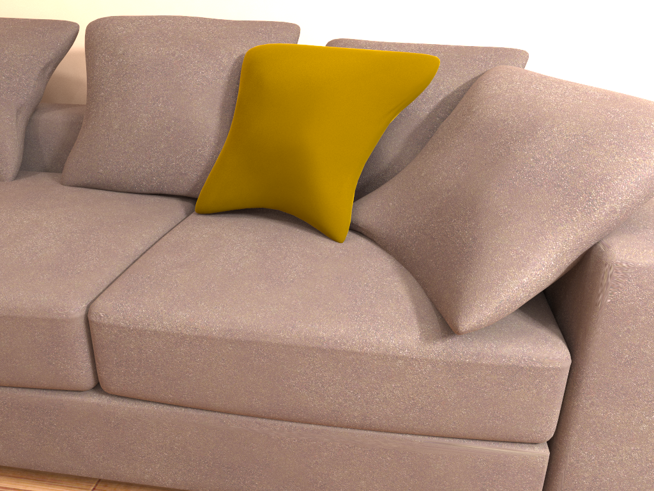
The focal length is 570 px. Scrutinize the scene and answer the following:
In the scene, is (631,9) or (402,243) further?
(631,9)

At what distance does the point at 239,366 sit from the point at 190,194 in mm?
815

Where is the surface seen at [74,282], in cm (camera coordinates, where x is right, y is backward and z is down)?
(-58, -130, 8)

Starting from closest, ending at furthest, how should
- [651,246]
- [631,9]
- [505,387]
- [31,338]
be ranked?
1. [651,246]
2. [505,387]
3. [31,338]
4. [631,9]

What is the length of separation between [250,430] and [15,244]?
768mm

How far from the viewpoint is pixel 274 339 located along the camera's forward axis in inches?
45.9

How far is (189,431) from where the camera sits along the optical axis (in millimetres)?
1304

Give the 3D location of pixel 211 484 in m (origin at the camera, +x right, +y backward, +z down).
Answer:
(-0.28, -1.36, 0.57)

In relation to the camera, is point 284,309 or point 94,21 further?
point 94,21

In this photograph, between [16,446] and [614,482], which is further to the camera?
[16,446]

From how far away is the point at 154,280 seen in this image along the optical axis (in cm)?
131

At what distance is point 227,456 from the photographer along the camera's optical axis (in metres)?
1.32

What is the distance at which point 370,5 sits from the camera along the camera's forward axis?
2242 millimetres

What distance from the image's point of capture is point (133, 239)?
1.54 m

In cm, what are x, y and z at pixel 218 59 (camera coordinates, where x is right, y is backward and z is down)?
(-35, -182, -60)

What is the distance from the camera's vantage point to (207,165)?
1.79 meters

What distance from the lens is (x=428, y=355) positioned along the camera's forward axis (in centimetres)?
113

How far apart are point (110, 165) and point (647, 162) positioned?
1.54 meters

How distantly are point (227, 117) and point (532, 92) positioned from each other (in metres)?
0.92

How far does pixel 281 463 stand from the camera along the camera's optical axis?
1.30m

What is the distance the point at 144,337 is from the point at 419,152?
2.99 ft

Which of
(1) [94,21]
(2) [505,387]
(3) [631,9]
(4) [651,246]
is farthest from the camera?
(3) [631,9]

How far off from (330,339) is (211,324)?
0.83 feet
